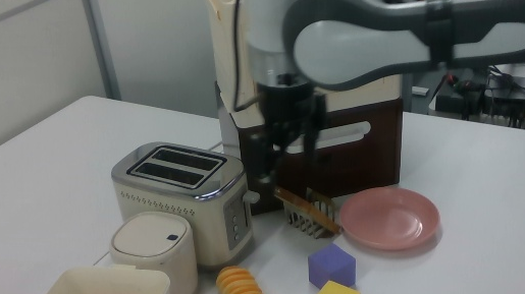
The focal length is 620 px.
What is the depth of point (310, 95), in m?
0.764
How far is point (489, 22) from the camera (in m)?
0.536
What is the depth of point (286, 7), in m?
0.666
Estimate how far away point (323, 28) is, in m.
0.569
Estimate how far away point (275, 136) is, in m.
0.790
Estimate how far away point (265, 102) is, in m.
0.766
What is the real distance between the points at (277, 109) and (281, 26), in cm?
11.4
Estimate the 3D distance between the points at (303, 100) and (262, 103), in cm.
5.2
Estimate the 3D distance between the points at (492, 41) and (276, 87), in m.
0.294
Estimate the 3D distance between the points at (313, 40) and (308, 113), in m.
0.206
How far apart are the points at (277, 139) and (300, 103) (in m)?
0.063
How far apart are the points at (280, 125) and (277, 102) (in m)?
0.043
